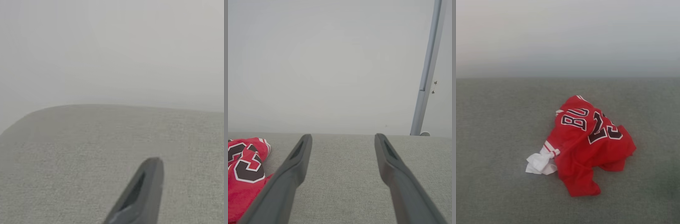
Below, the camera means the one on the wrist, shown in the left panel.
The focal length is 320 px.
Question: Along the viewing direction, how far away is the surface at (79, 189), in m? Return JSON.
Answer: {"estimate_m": 0.36}

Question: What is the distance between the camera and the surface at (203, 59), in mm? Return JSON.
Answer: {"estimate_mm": 582}

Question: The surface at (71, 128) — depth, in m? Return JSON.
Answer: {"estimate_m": 0.48}

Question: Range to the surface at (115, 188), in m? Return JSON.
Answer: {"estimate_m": 0.35}

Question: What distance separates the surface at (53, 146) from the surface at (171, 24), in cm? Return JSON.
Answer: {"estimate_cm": 29}

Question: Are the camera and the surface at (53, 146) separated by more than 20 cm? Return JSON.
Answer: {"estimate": true}

